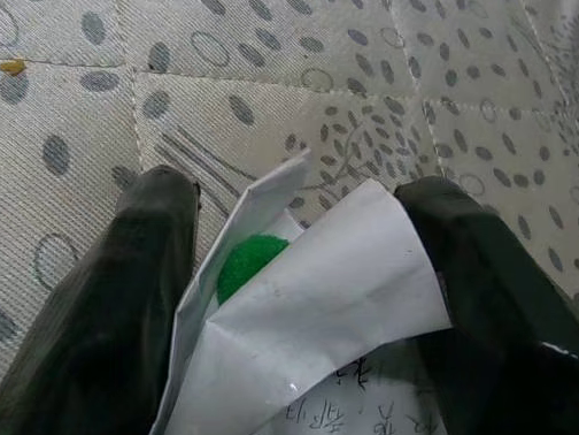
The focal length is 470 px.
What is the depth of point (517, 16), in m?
0.22
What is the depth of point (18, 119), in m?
0.10
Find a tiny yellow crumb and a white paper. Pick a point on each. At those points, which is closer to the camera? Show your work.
Tiny yellow crumb: pixel (15, 66), depth ≈ 10.0 cm
White paper: pixel (352, 289), depth ≈ 6.8 cm
Comparison: 6.8 < 10.0
Closer: white paper
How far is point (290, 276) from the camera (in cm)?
7.0
